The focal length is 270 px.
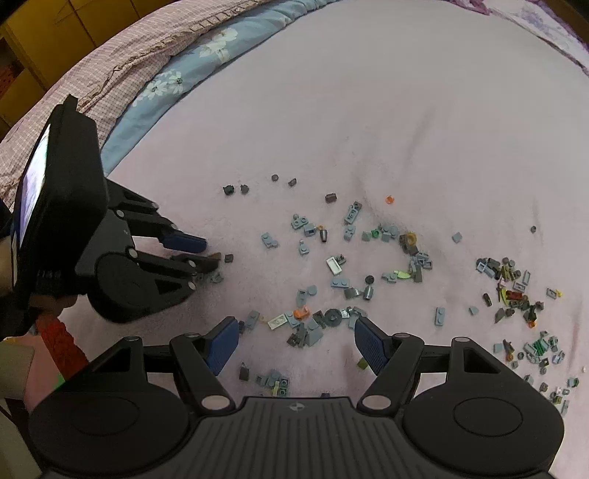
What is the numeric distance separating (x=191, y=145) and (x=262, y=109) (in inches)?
4.55

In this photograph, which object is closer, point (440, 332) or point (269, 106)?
point (440, 332)

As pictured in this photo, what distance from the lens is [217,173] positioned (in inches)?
12.52

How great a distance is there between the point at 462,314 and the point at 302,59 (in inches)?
19.49

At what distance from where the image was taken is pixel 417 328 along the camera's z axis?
215 mm

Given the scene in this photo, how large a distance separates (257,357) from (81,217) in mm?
181

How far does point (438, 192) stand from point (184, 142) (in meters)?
0.35

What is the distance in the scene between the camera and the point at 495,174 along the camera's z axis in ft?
0.86

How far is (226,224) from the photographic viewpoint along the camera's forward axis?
283 millimetres

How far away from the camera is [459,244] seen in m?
0.24

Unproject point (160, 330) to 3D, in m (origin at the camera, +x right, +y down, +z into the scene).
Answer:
(-0.139, 0.074, 0.247)

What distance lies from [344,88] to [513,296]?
362 millimetres

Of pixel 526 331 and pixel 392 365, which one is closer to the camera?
pixel 392 365

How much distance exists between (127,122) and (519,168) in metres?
0.61

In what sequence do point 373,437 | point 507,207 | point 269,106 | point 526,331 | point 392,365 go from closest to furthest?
1. point 373,437
2. point 392,365
3. point 526,331
4. point 507,207
5. point 269,106

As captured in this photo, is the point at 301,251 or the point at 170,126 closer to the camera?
the point at 301,251

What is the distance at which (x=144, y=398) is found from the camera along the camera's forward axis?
50mm

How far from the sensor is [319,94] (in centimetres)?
35.9

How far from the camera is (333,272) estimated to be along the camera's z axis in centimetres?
24.4

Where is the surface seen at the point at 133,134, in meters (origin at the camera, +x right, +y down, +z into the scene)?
(-0.285, -0.212, 0.380)

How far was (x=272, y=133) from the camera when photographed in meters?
0.33

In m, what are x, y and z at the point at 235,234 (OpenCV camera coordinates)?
(-0.063, -0.023, 0.276)

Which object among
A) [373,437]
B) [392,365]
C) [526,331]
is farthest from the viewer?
[526,331]
